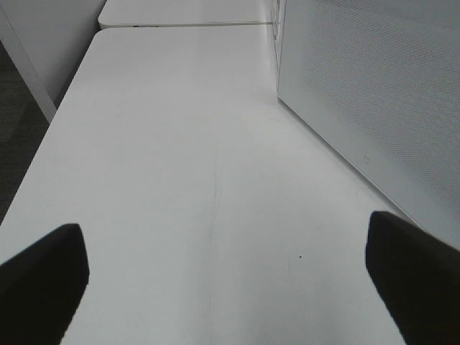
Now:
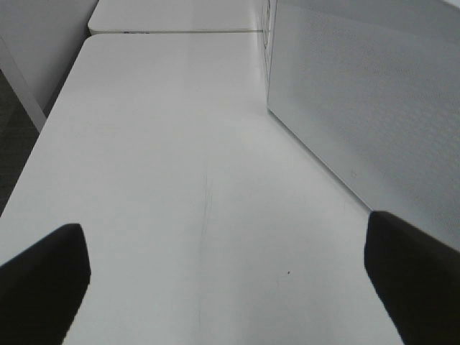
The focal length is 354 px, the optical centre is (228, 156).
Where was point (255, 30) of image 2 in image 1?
[265, 22]
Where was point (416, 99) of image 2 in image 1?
[431, 78]
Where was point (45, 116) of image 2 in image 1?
[55, 107]
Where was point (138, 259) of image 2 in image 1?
[148, 246]
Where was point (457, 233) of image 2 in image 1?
out of view
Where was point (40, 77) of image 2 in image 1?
[51, 69]
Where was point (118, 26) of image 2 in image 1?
[127, 20]
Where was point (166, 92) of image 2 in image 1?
[175, 83]
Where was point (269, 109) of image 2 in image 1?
[279, 98]
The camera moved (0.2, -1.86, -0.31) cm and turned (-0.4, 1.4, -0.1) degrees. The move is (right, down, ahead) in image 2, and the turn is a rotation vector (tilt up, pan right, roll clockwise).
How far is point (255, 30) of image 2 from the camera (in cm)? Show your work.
Same point in image 1: (265, 22)
Lens distortion: small
Without the rotation = (265, 22) rotated by (0.4, -1.4, 0.1) degrees = (257, 20)
Disparity in y = 20 − 30 = -10 px
Pixels from centre = 20 − 156 = -136 px
Depth = (focal length × move down − pixels from centre × move ahead) ÷ disparity = (354 × (-1.86) − (-136) × (-0.31)) ÷ (-10) = (-658.44 − 42.16) ÷ (-10) = -700.6 ÷ (-10) = 70.1 cm
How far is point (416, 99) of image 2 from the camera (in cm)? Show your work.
Same point in image 1: (431, 78)
Lens distortion: small
Without the rotation = (431, 78) rotated by (0.4, -1.4, 0.1) degrees = (420, 77)
Disparity in y = 77 − 99 = -22 px
Pixels from centre = 77 − 156 = -79 px
Depth = (focal length × move down − pixels from centre × move ahead) ÷ disparity = (354 × (-1.86) − (-79) × (-0.31)) ÷ (-22) = (-658.44 − 24.49) ÷ (-22) = -682.93 ÷ (-22) = 31.0 cm
